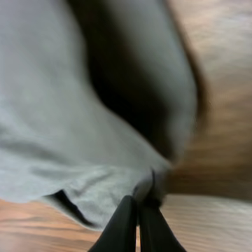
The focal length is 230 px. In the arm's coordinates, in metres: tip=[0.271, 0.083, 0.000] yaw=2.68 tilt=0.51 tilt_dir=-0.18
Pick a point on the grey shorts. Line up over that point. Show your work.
Grey shorts: at (7, 105)
Spot straight below the gripper: (148, 190)
Gap right in the image ≈ -0.087 m
Gap up in the image ≈ 0.023 m
Image right, in the arm's axes = (cos(yaw), sin(yaw)) = (cos(2.68), sin(2.68)) = (-0.895, 0.445)
Image up, in the arm's axes = (-sin(yaw), cos(yaw)) = (-0.445, -0.895)
Move = gap right × image right + gap up × image up = -0.087 × (-0.895, 0.445) + 0.023 × (-0.445, -0.895) = (0.068, -0.059) m
Goal = tip + move = (0.271, 0.083) + (0.068, -0.059) = (0.339, 0.024) m
Distance to move = √(0.068² + (-0.059)²) = 0.090 m
Already lined up (within 0.02 m)? 0.090 ≥ 0.02, so no
